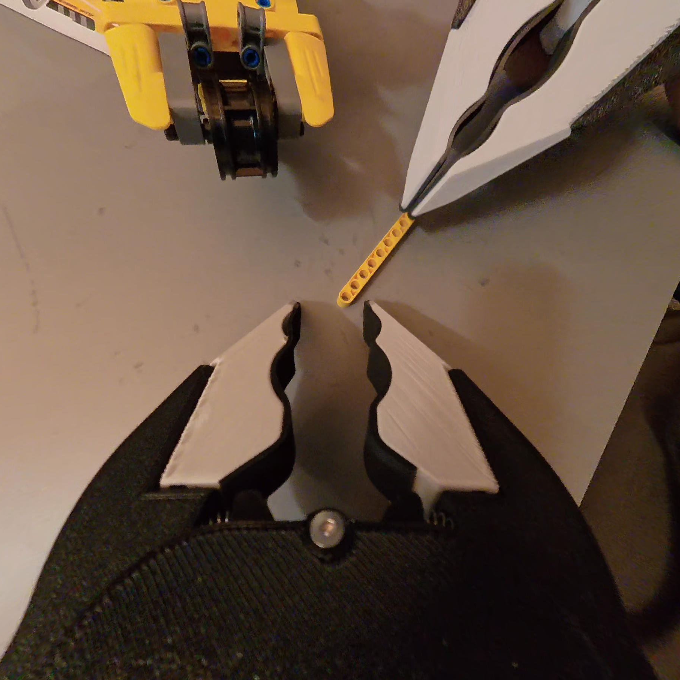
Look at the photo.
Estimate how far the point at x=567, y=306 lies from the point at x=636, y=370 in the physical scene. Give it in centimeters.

5.2 centimeters

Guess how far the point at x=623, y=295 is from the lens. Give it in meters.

0.191 meters

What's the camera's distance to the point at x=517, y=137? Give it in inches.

4.8 inches

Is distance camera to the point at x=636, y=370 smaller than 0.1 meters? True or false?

False

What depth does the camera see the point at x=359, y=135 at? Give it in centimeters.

18.9 centimeters

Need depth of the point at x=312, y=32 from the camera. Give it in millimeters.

107 millimeters

